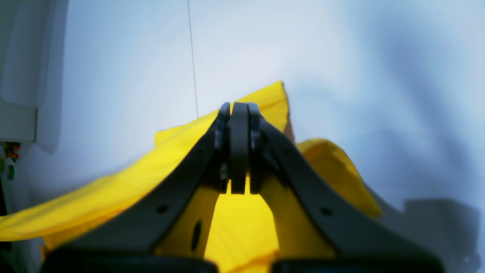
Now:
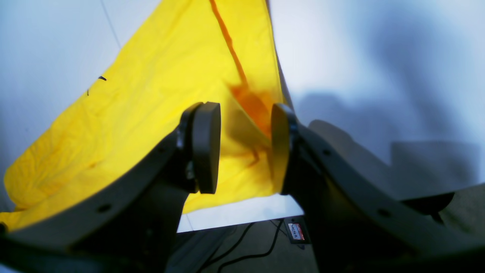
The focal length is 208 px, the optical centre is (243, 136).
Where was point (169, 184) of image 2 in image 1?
on the gripper
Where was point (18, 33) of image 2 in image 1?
[110, 136]
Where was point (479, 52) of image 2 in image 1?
out of view
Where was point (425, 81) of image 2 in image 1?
out of view
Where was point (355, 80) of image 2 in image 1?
out of view
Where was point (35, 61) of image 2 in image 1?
[116, 166]
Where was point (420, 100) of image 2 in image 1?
out of view
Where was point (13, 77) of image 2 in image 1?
[88, 163]
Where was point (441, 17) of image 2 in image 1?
out of view
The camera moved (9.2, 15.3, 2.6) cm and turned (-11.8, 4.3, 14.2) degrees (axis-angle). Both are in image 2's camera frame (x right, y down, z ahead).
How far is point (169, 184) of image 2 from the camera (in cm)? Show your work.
Same point in image 1: it moves with the camera, so can't triangulate
Depth ≈ 7.9 cm
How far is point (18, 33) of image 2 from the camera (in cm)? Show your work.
Same point in image 1: (110, 136)
Lens distortion: too large to triangulate
Depth ≈ 32.5 cm
